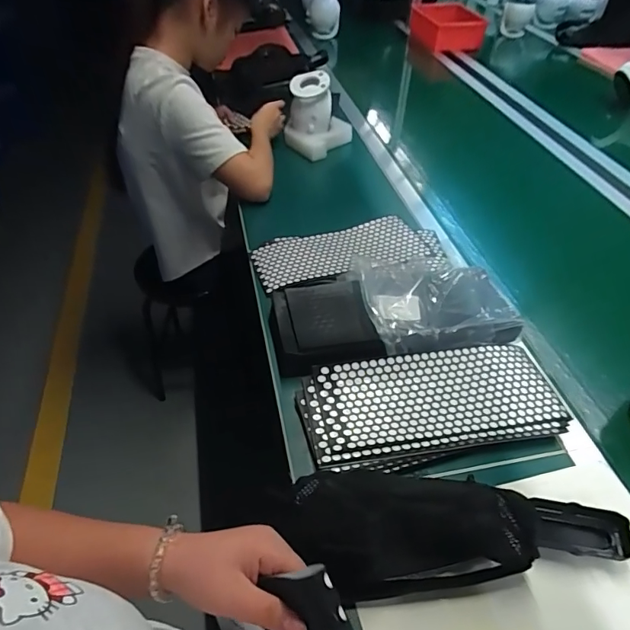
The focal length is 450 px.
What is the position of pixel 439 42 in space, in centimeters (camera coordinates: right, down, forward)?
(41.3, -87.4, 166.4)

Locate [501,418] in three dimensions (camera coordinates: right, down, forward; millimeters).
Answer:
(243, 140, 569)

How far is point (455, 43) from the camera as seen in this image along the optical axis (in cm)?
166.5

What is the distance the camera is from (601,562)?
1.442ft

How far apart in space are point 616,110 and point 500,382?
1223 millimetres

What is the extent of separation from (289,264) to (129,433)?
0.99m

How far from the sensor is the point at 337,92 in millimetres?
1461

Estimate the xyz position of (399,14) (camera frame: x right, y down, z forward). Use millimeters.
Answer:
(320, -1099, 1911)

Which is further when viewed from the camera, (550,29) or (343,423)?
(550,29)

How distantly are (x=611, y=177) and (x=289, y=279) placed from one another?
88.2cm

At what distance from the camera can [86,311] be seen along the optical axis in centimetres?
158.8

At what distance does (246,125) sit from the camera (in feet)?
4.03

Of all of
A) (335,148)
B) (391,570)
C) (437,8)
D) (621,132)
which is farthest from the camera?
(437,8)

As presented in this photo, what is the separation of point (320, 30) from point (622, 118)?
112.2 cm

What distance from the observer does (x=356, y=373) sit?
2.004 ft

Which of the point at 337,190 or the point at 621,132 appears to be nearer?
the point at 337,190

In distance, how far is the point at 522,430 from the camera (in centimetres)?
55.7

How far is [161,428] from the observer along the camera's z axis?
4.848ft

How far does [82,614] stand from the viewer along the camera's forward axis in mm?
201

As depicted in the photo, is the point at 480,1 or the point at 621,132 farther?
the point at 480,1

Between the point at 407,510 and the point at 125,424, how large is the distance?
129.5 cm

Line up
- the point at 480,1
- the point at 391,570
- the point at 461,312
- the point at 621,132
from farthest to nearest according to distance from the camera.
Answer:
the point at 480,1
the point at 621,132
the point at 461,312
the point at 391,570

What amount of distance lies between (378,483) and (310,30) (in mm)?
1953
